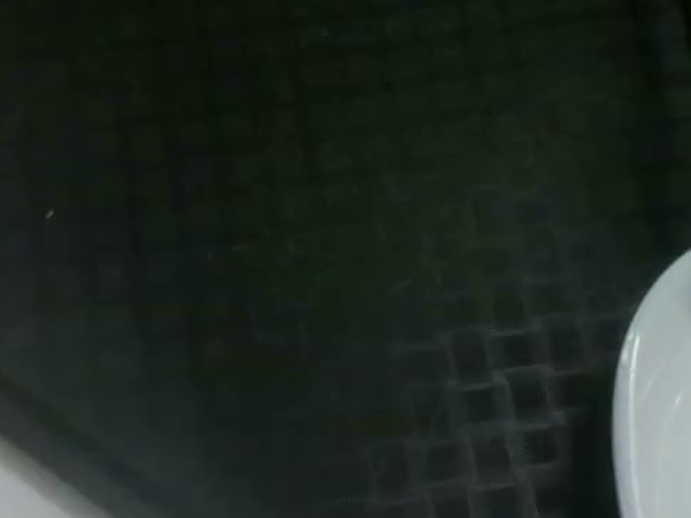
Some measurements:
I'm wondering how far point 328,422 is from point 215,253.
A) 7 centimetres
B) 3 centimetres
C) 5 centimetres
C
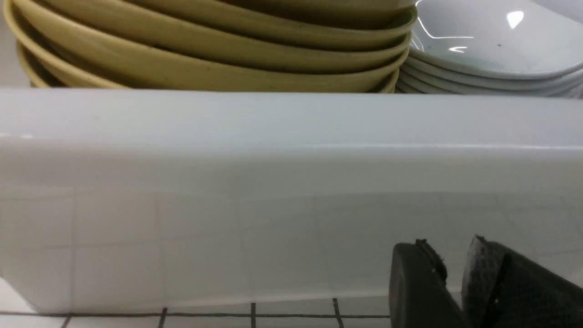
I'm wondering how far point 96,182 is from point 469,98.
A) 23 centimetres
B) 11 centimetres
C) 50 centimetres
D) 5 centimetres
B
